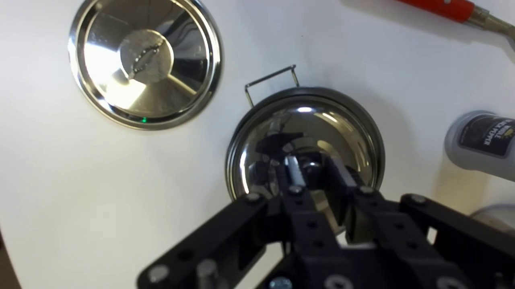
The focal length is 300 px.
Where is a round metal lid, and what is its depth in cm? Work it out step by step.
Location: (145, 49)
Edge pixels: (71, 64), (220, 64)
Span in the image = 220 − 71 = 149 px
Real span ≈ 10.1 cm
Depth = focal length × real span ÷ span in the image = 300 × 10.1 ÷ 149 = 20.3 cm
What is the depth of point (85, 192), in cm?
22.5
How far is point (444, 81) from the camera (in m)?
0.21
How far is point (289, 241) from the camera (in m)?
0.11
